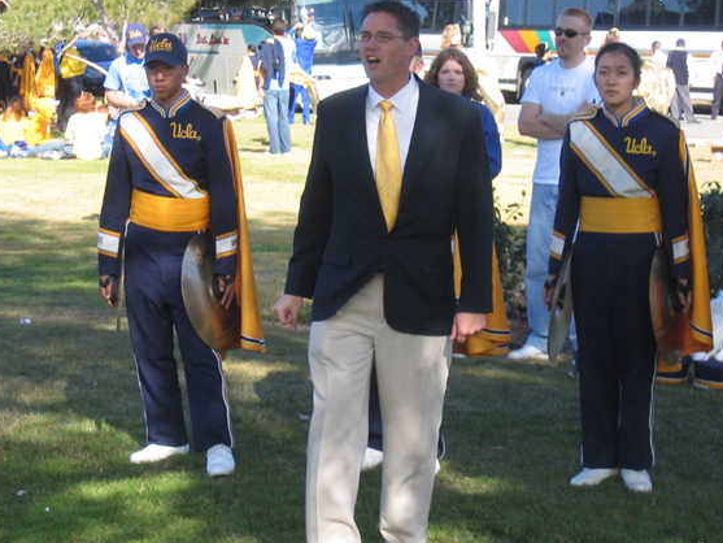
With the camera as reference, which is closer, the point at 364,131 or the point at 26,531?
the point at 364,131

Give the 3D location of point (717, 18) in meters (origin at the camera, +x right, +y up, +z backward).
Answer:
(9.51, 6.75, -31.96)

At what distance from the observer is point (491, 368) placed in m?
7.72

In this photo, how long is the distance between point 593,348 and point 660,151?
94cm

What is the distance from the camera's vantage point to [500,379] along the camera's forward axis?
293 inches

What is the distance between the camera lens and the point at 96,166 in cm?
1789

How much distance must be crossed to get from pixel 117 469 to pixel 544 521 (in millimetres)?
2025

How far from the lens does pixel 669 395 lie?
706 cm

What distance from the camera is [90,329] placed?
27.8 ft

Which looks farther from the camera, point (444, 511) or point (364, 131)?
point (444, 511)

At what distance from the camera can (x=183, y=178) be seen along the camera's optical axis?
556 centimetres

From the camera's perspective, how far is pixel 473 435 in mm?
6321

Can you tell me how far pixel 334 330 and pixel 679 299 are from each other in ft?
6.25

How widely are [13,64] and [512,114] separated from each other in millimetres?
11874

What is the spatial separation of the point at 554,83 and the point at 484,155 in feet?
10.7

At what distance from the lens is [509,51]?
36.5 m

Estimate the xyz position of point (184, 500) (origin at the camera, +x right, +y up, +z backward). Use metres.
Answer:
(-0.78, -1.01, -5.30)

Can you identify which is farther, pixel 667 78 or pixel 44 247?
pixel 44 247

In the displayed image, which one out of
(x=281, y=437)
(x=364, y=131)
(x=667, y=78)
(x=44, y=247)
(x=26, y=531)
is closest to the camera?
(x=364, y=131)

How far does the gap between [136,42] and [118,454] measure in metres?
5.82

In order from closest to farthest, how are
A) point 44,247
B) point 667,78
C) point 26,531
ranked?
point 26,531
point 667,78
point 44,247

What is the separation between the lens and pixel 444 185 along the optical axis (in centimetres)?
415

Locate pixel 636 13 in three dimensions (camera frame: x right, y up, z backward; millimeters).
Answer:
(7739, 7245, -33596)
